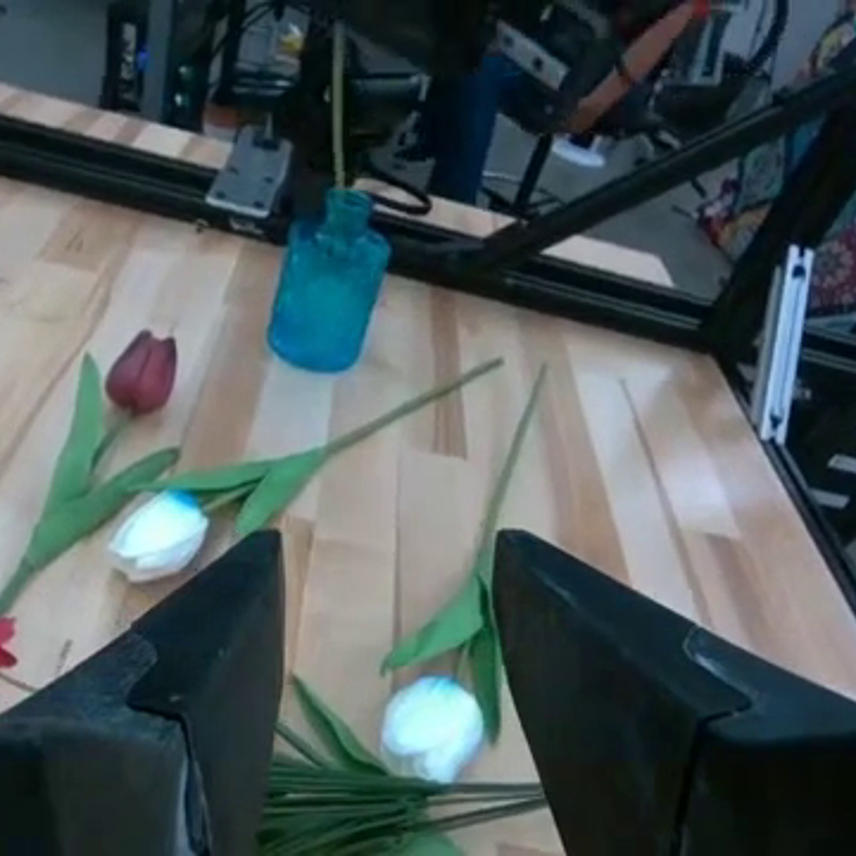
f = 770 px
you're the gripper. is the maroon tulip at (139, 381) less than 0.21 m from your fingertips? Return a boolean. False
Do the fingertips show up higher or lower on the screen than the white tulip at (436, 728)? Higher
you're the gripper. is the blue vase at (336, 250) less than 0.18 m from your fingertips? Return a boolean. False
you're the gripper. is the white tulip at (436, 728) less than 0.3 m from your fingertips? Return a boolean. True
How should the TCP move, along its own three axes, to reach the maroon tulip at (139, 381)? Left 0.107 m, then down 0.058 m, then forward 0.299 m
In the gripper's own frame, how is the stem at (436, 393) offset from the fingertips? Right 0.066 m, then down 0.094 m, then forward 0.397 m
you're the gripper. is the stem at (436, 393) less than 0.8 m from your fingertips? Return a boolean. True
